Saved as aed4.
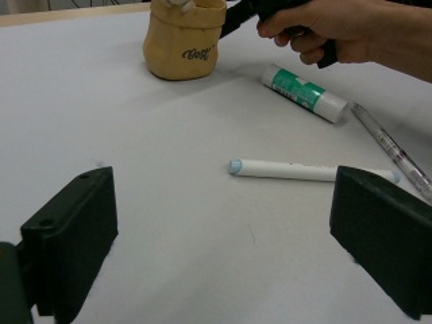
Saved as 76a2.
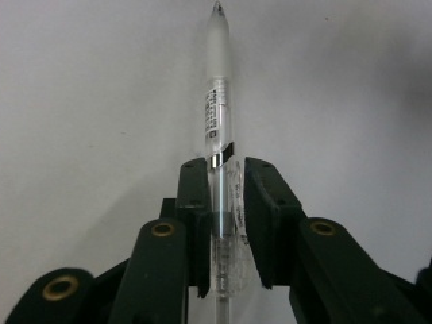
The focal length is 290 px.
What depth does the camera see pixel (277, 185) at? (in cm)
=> 8.4
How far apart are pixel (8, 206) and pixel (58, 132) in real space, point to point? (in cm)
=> 3.8
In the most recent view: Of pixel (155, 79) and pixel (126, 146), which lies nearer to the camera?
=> pixel (126, 146)
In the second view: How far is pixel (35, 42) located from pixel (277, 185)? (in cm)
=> 15.2
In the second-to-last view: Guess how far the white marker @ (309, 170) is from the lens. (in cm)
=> 23.5
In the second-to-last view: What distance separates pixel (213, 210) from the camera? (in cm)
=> 20.1
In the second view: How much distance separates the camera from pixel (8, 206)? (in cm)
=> 11.3
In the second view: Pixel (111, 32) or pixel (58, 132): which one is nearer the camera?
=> pixel (58, 132)
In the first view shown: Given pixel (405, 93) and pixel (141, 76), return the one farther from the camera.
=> pixel (405, 93)
